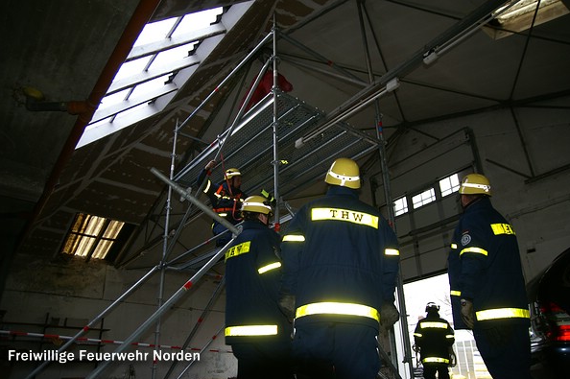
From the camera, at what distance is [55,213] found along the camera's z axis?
30.9 feet

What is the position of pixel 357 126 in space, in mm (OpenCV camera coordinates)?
(2055, -1795, 11312)

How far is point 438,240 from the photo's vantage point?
10752mm

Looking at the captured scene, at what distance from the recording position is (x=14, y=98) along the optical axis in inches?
113

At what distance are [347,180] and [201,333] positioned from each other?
10.5 meters

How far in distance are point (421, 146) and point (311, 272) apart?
406 inches

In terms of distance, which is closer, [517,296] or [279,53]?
[517,296]

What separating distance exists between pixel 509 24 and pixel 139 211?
360 inches

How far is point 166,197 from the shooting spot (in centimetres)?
1031

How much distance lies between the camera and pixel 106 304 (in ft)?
35.4

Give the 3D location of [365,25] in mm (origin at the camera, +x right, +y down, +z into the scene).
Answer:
(1578, -3230, 7859)

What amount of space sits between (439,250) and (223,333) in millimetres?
6889

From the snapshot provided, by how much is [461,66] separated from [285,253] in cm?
761

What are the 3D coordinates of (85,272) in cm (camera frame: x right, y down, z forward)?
(-533, 224, 1070)

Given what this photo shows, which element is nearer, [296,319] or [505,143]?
[296,319]

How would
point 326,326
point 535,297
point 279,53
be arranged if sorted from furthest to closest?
point 279,53 → point 535,297 → point 326,326

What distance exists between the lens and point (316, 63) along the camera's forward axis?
29.3ft

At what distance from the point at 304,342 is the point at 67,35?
243cm

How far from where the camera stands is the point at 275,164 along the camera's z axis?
477 centimetres

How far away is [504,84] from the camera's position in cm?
909

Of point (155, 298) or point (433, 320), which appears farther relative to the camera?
point (155, 298)

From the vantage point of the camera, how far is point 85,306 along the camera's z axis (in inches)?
413

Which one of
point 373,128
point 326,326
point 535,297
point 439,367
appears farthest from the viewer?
point 373,128
